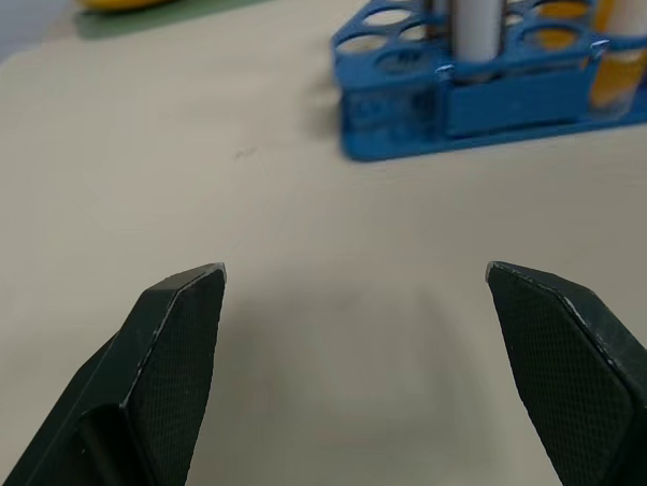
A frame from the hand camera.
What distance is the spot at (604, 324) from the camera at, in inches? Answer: 2.7
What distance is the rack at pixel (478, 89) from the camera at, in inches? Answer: 7.9
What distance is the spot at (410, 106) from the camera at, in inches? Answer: 8.8
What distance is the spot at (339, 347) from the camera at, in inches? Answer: 5.7
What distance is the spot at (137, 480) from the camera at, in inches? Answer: 2.5
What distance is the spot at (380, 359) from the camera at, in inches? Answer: 5.5
